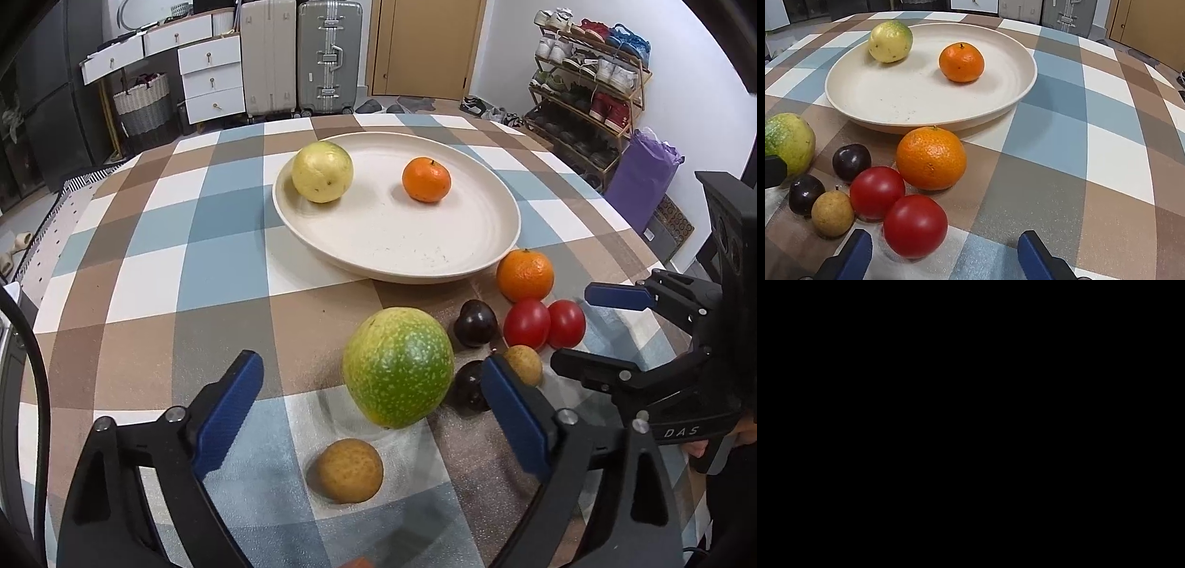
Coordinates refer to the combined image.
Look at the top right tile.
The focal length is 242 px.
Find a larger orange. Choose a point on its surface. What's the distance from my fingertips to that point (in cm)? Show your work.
Where the fingertips would meet: at (946, 240), depth ≈ 12.9 cm
Larger orange: at (931, 158), depth ≈ 12.4 cm
Ahead = object depth − fingertip depth = 12.4 − 12.9 = -0.5 cm
Right of the fingertips ≈ -0.8 cm
Down from the fingertips ≈ -4.5 cm
Distance = √(ahead² + right² + down²) = √((-0.5)² + (-0.8)² + (-4.5)²) = 4.6 cm
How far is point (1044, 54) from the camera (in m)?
0.26
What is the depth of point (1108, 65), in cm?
25.3
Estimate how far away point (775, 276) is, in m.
0.11
